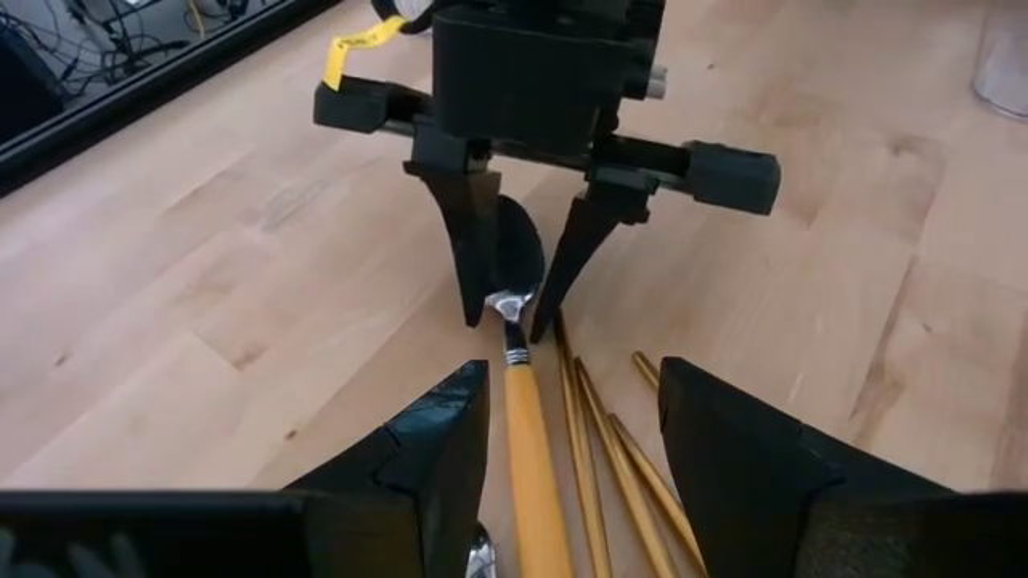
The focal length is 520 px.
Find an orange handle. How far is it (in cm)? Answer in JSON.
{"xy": [543, 551], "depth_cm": 17.9}
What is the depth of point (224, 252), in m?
0.294
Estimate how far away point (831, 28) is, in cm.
38.5
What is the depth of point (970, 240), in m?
0.256
